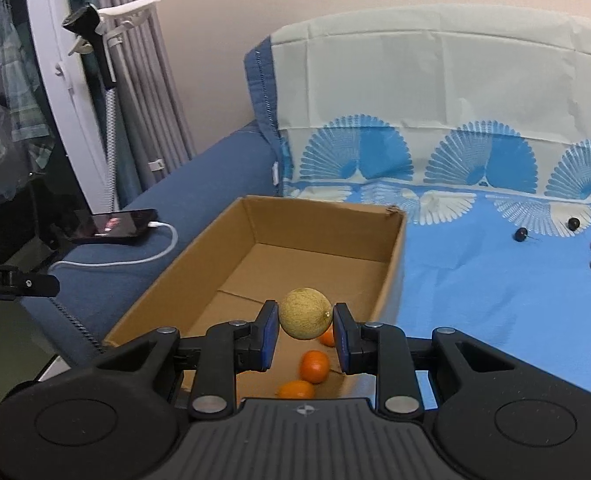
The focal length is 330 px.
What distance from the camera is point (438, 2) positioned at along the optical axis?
60.4 centimetres

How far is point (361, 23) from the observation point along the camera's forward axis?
1.992 ft

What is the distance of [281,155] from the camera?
0.800 m

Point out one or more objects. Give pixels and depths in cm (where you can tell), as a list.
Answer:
- open cardboard box [391,264]
- fan-patterned sheet [463,124]: 60.9 cm
- small tan melon [304,313]: 13.1 cm

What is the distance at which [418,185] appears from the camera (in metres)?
0.707

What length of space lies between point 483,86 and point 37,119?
1631 millimetres

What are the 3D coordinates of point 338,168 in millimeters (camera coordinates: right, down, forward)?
(103, -172, 767)

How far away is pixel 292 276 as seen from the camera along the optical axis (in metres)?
0.534

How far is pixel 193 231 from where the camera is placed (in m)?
0.531

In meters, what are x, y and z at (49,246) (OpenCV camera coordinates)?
(-1.492, 0.047, 1.576)

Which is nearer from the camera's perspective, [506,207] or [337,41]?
[506,207]

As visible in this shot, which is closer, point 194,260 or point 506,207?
point 194,260

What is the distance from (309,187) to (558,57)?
69.3cm

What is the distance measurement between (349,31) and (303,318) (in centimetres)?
71.2

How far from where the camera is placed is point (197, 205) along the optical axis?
567mm

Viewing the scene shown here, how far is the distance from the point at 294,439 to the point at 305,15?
972 mm

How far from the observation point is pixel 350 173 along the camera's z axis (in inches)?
30.14

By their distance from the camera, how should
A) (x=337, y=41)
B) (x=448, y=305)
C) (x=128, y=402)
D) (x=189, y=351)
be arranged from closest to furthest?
(x=128, y=402), (x=189, y=351), (x=448, y=305), (x=337, y=41)
